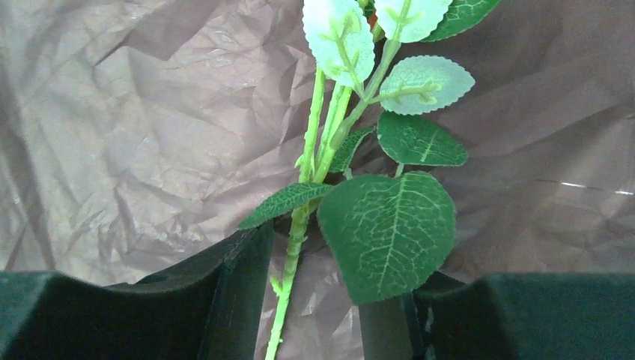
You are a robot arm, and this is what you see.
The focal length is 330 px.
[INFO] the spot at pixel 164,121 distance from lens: 14.0 centimeters
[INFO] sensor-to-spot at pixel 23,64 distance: 13.2 centimeters
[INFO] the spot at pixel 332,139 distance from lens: 10.4 centimeters
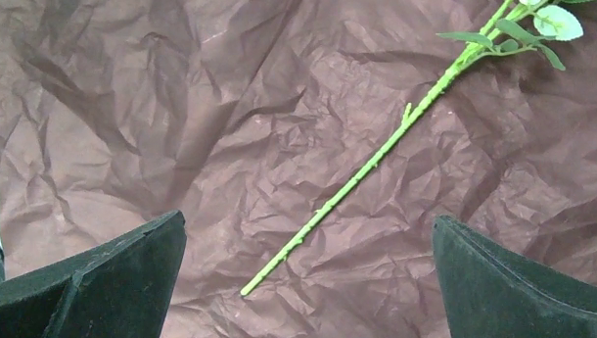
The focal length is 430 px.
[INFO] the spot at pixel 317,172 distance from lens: 31.5 centimeters
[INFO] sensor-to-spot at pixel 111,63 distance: 34.3 centimeters
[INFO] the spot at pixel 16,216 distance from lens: 35.7 centimeters
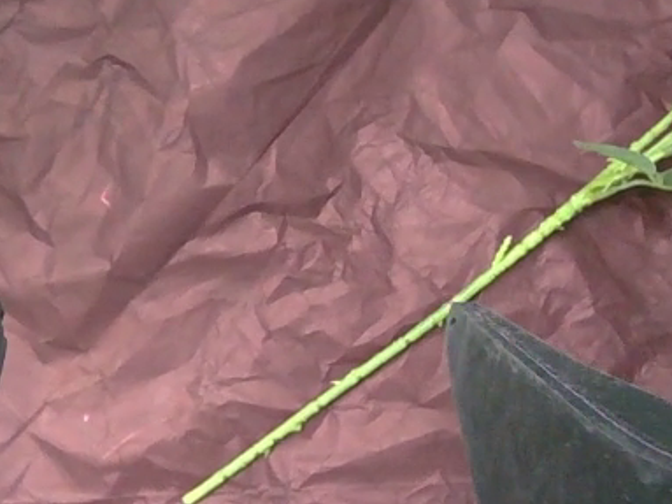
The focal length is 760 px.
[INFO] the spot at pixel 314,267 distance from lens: 35.7 centimeters
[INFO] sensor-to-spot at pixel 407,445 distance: 34.5 centimeters
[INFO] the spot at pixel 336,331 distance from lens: 35.4 centimeters
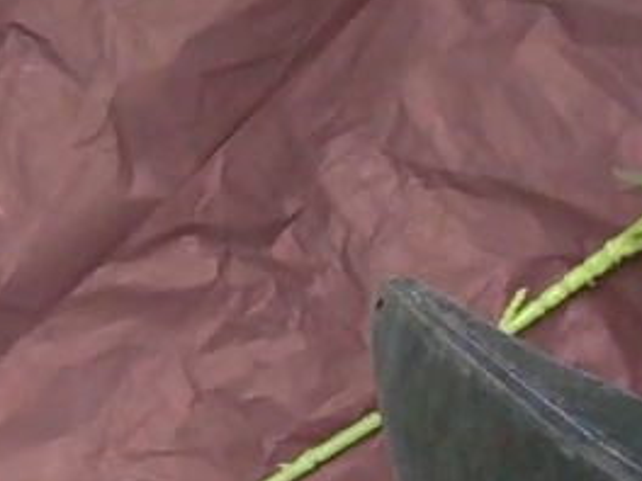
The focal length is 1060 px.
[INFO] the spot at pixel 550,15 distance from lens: 41.7 centimeters
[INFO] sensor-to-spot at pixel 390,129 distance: 40.4 centimeters
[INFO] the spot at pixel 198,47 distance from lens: 38.8 centimeters
